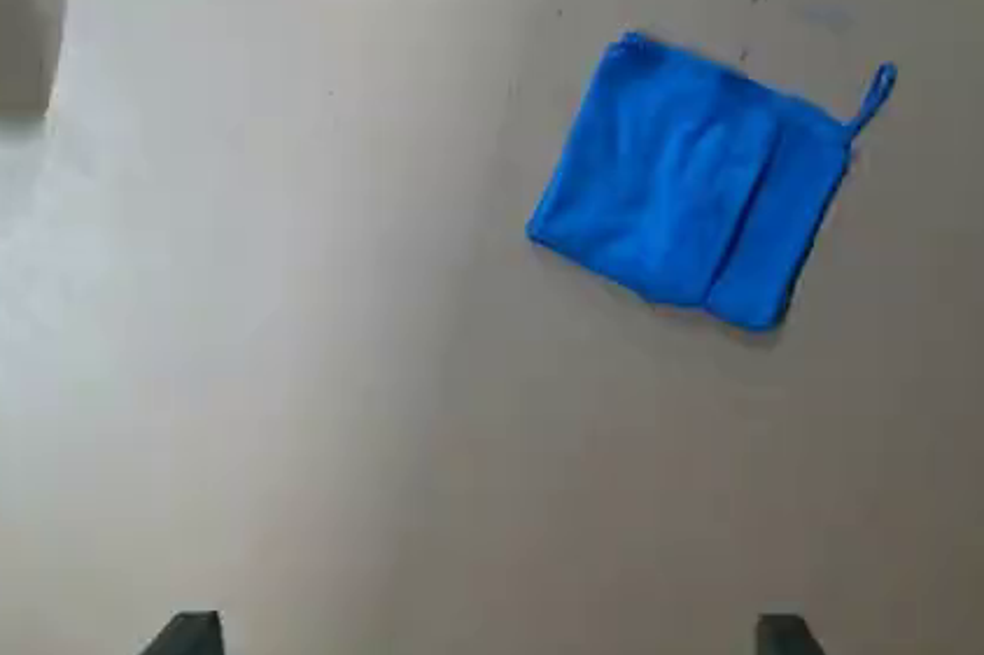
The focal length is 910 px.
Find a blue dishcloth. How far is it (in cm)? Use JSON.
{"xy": [696, 180], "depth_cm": 57.3}
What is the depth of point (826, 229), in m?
0.587
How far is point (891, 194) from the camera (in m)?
0.582
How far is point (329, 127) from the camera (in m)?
0.584
